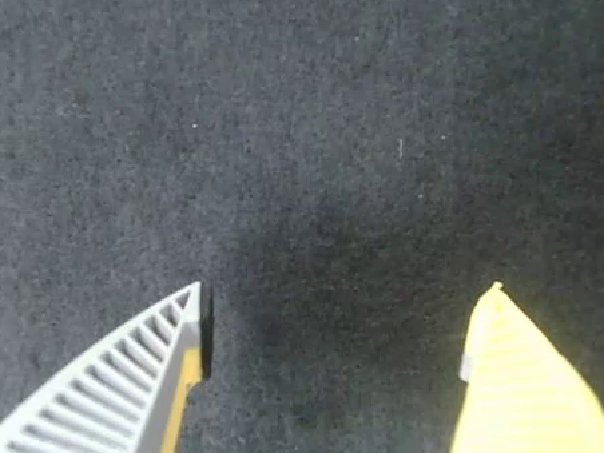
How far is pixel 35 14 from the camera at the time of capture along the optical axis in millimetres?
133

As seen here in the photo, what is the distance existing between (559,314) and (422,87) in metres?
0.057

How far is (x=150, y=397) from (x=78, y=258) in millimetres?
56

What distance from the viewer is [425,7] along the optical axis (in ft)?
0.439

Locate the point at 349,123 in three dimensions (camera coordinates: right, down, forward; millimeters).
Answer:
(10, -23, 135)

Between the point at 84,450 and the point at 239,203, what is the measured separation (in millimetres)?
67

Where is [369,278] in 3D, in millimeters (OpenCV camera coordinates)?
(15, 12, 138)

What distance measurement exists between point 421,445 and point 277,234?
5.6cm

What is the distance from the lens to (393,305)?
138mm

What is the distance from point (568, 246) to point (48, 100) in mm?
120

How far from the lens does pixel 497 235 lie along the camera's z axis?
137mm

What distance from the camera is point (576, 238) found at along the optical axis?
137 mm

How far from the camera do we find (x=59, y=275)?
137 millimetres

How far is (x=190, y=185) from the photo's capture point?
136 mm

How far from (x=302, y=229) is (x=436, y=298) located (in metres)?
0.033

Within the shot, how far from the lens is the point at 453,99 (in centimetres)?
13.5

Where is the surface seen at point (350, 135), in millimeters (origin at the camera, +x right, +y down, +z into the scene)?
(11, -20, 135)

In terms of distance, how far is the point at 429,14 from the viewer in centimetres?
13.4
